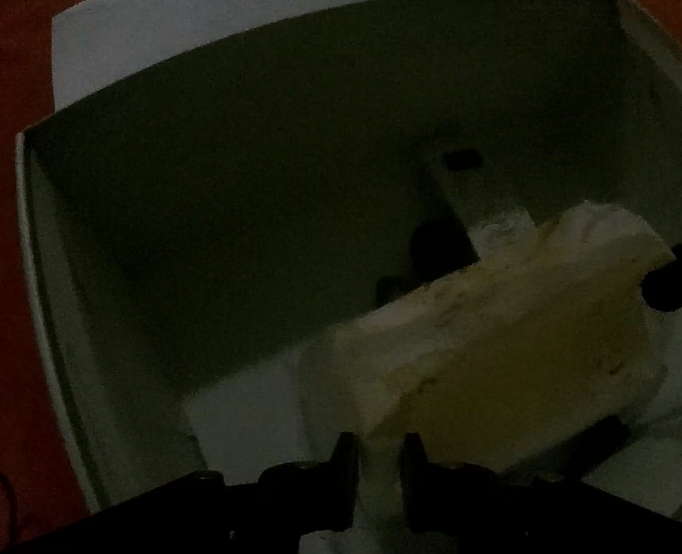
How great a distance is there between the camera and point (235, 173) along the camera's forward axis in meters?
0.223

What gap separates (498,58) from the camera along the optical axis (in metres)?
0.222

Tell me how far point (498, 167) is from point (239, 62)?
0.590ft

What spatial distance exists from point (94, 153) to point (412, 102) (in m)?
0.158

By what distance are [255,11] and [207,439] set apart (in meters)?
0.295

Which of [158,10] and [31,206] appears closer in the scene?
[31,206]

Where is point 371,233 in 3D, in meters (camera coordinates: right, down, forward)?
(0.017, -0.025, 0.259)

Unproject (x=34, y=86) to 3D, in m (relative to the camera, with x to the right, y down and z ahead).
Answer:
(-0.287, -0.186, 0.328)

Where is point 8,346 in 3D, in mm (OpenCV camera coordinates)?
(-216, 36, 236)

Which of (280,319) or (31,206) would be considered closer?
(31,206)

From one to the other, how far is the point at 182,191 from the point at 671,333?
30.0 centimetres

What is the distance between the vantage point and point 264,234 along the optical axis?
0.850 feet

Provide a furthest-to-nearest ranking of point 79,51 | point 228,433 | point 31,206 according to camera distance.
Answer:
1. point 79,51
2. point 228,433
3. point 31,206

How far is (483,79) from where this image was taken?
23.3cm

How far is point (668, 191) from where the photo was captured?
0.230 metres

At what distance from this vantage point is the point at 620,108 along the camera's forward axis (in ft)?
0.788

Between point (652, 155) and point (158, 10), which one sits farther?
point (158, 10)

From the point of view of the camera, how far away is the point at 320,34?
0.571ft

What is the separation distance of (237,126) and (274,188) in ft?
0.172

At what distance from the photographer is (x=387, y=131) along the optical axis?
0.245 meters

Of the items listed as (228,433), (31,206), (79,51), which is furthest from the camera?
(79,51)

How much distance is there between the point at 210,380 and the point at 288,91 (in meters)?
0.147

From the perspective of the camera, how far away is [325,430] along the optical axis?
21.4 centimetres
